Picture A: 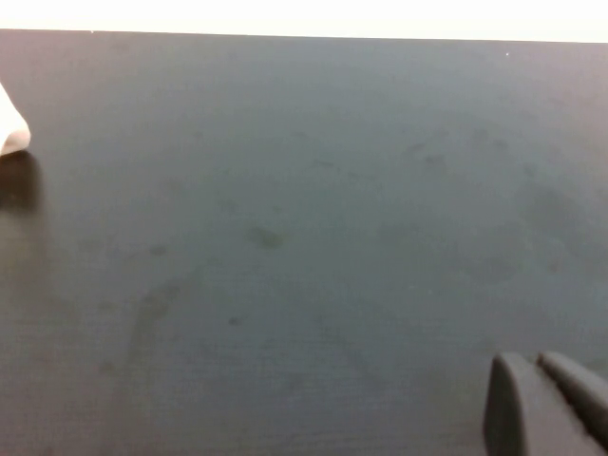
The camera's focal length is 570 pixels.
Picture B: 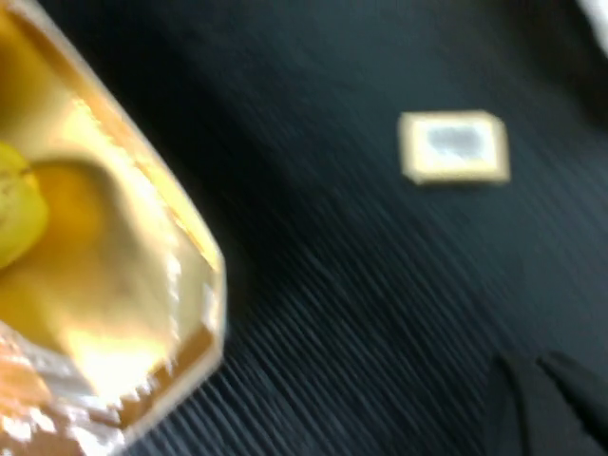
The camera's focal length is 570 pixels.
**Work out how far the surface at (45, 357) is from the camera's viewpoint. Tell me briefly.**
I'd say 21.5 centimetres.

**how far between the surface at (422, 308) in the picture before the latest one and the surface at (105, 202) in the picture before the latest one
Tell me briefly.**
About 18.1 centimetres apart.

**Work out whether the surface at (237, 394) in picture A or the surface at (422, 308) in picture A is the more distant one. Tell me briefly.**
It's the surface at (422, 308) in picture A.

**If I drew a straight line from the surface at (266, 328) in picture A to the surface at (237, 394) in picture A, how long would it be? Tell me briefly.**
Approximately 3.6 centimetres.

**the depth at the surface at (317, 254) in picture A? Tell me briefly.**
Estimated at 30.4 centimetres.

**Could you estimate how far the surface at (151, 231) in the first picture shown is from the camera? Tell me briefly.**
30.7 centimetres or so.

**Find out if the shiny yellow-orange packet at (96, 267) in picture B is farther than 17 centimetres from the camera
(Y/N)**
Y.

